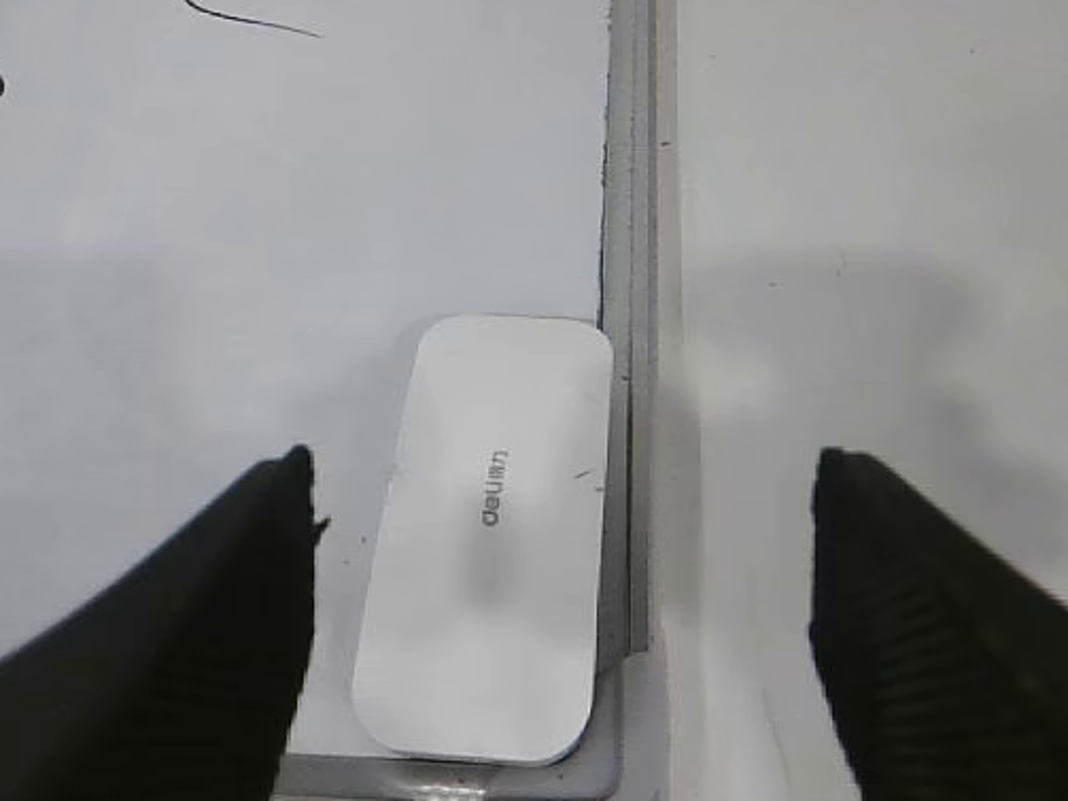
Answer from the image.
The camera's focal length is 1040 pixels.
**How wide is the eraser at (489, 538), so I know how far to open the claw?
a: 8.9 cm
b: 6.2 cm
c: 3.0 cm
d: 4.3 cm**
b

**Estimate the distance between the camera and the eraser at (489, 538).
a: 92.1 cm
b: 28.7 cm
c: 51.4 cm
d: 16.0 cm**
b

**Can you estimate how long the eraser at (489, 538) is?
a: 13.4 cm
b: 4.7 cm
c: 7.9 cm**
a

